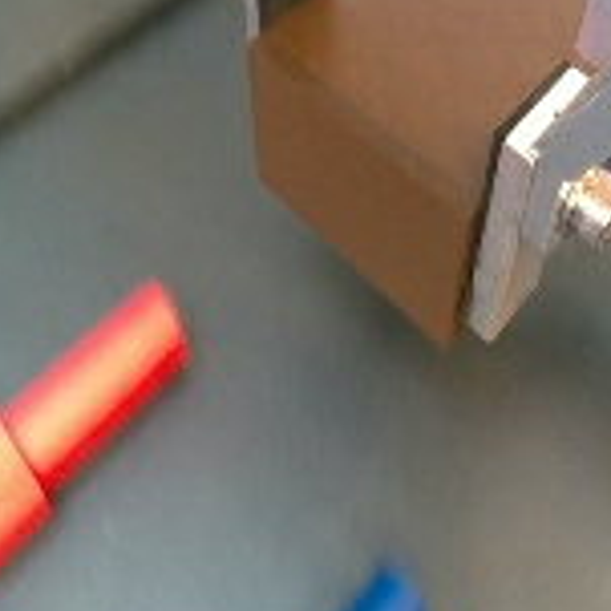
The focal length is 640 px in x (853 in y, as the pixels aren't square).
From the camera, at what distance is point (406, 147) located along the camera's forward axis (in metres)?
0.131

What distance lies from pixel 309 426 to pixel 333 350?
0.81 inches

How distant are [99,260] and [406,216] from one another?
0.113m

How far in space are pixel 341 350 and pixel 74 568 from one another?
0.082 metres

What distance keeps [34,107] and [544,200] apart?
20.3 centimetres

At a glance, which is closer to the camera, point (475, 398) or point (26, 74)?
point (475, 398)

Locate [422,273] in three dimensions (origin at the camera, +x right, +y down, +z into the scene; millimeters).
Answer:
(26, -5, 137)

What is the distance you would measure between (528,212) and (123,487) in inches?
4.44

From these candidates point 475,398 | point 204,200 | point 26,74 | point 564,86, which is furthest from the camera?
point 26,74

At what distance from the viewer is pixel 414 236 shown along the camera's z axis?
13.4 cm

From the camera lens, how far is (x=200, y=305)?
195 mm

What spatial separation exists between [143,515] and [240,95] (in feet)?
0.429

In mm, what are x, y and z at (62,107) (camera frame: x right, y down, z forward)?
(-92, -57, 247)

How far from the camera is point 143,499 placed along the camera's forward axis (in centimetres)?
16.4

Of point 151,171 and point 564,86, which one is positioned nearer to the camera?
point 564,86

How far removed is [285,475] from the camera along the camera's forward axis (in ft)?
0.542

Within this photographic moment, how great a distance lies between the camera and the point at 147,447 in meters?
0.172

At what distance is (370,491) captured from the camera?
0.162 m

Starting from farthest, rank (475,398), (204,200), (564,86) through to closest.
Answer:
(204,200)
(475,398)
(564,86)

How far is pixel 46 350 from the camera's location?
0.190m

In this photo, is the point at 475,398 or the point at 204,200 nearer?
the point at 475,398

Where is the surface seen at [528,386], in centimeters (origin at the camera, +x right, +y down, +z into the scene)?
(6.2, 1.7, 17.4)

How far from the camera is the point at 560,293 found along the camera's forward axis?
18.9 cm
